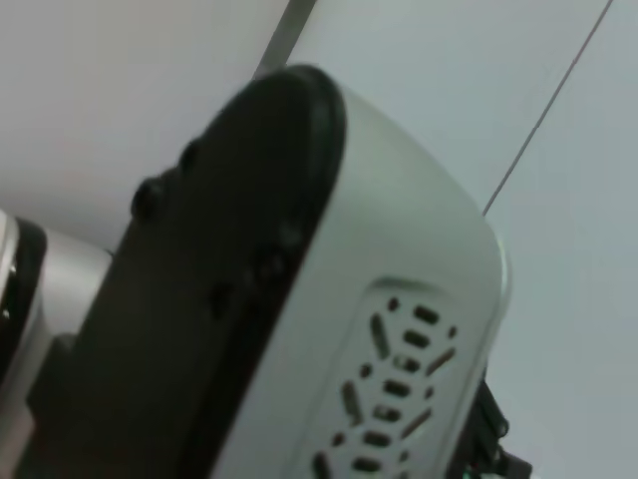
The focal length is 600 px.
Along the optical axis, what's the offset from the point at (x=400, y=95) to the point at (x=232, y=26)? Round it. Spell it out. Eleven centimetres
Along the optical axis, what's the offset from the point at (x=618, y=67) to the point at (x=170, y=62)? Round it. Spell it out. Twenty-three centimetres
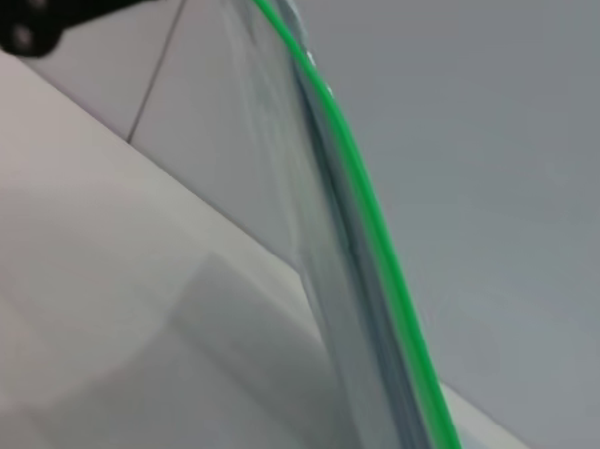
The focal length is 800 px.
Along the optical axis, what's the offset from the point at (x=510, y=445) to the point at (x=268, y=235)? Round it. Spell it out. Ten centimetres
